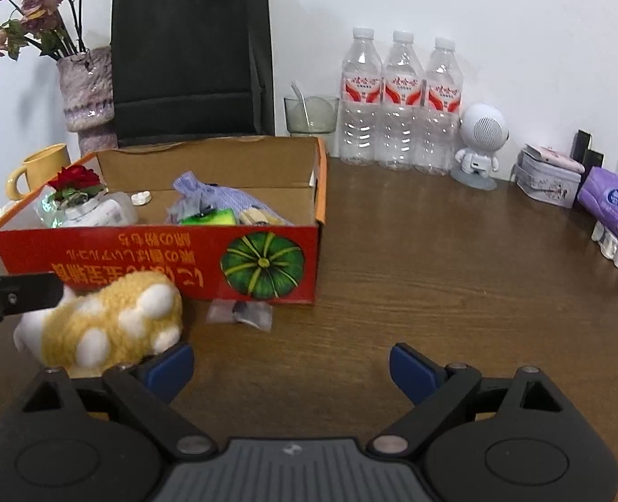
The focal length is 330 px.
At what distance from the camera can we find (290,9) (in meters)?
0.442

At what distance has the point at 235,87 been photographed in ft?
1.371

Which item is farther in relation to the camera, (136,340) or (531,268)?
(531,268)

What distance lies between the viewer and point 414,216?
0.385 metres

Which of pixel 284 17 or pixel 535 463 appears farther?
pixel 284 17

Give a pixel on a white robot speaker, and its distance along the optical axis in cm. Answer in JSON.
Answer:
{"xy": [479, 141], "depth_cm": 45.2}

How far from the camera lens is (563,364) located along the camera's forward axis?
0.644ft

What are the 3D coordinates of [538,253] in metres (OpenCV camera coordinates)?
(0.271, -0.001, 0.328)

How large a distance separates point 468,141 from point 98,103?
621 millimetres

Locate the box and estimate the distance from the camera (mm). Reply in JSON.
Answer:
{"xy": [113, 258], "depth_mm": 229}

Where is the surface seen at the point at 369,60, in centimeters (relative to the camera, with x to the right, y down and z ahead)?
(9.3, -28.5, 43.9)

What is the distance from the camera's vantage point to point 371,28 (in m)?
0.443

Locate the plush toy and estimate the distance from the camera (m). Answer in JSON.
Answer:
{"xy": [108, 324], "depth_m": 0.163}

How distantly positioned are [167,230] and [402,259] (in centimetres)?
20.9

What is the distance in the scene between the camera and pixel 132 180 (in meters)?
0.429

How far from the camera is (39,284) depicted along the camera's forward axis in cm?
12.7

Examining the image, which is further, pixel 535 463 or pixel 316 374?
pixel 316 374

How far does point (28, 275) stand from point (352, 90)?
46.5cm

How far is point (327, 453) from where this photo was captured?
0.052 m

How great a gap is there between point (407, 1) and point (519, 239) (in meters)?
0.396

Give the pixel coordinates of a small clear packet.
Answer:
(244, 313)

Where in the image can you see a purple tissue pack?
(615, 208)
